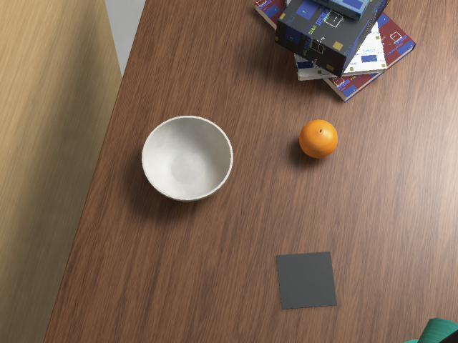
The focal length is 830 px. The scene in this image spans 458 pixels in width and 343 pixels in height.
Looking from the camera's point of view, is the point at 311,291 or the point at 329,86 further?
the point at 329,86

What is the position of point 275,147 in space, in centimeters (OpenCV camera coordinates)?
(7.3, -3.8, 131.5)

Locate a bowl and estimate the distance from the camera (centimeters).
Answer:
(187, 158), 130.2 centimeters

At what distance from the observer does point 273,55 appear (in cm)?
137.5

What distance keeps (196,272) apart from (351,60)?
1.379 ft

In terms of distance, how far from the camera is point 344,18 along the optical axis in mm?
1283

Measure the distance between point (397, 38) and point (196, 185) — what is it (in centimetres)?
41.6

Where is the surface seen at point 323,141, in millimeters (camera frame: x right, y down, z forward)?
(145, -46, 1263)

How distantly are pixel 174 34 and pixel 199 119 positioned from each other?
0.624ft

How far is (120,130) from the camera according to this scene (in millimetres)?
1322

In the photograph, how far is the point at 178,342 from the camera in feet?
3.945

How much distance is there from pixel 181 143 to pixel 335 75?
27.1 cm

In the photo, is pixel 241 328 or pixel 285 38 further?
pixel 285 38

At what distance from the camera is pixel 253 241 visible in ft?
4.131

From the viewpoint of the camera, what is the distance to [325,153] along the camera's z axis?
127.4 centimetres

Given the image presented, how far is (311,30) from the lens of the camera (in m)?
1.274

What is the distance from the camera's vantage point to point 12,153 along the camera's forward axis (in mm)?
1405

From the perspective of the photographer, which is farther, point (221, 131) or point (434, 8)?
point (434, 8)
